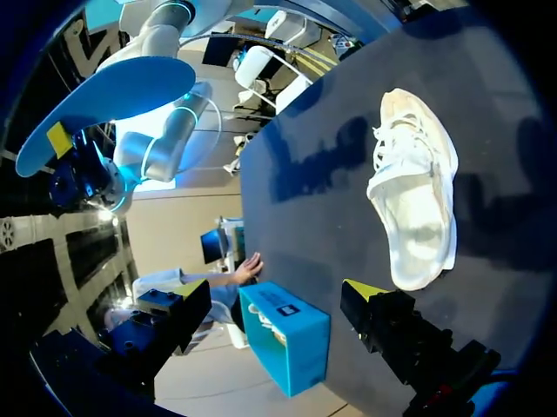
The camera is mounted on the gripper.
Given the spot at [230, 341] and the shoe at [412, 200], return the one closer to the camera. Of the spot at [230, 341] and the shoe at [412, 200], nearest the camera position is the shoe at [412, 200].
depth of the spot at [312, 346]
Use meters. Measured from the camera, the spot at [312, 346] is 0.390 meters away.
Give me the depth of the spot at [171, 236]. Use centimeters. Relative to the camera, the spot at [171, 236] sits at a depth of 197.8 centimeters.
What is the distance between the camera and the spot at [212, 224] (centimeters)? The range from the camera to the spot at [212, 224] is 222.6 centimeters.
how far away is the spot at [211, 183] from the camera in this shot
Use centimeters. The distance from the camera to the spot at [211, 183] is 215.8 centimeters.
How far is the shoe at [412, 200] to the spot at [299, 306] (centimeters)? The real-world distance between the shoe at [412, 200] and the spot at [299, 306] is approximately 43.3 centimeters.
